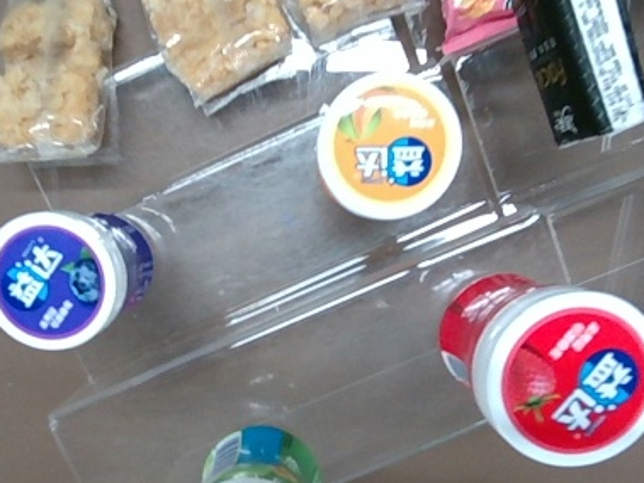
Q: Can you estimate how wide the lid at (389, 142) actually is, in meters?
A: It's about 0.054 m across.
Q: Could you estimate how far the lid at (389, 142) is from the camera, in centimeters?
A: It's about 24.8 cm away.
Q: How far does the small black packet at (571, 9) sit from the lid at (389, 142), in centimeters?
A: About 9.9 cm apart.
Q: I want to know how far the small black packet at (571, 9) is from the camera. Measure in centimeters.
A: Close to 26.4 cm.
